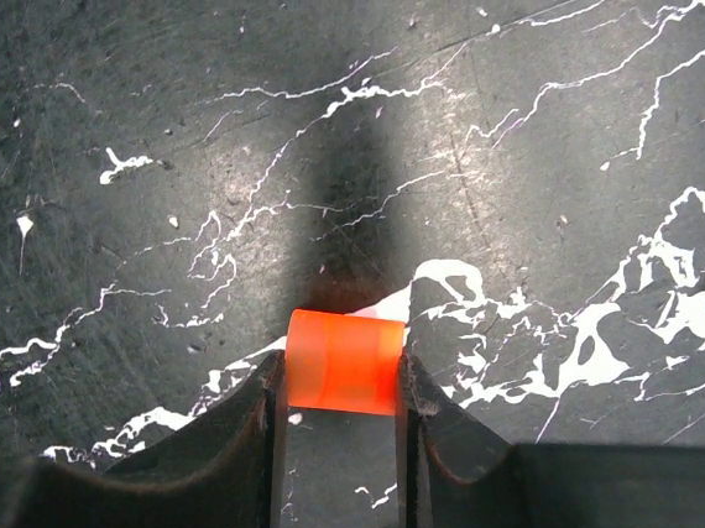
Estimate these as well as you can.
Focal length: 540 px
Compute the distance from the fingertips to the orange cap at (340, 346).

~0.9 centimeters

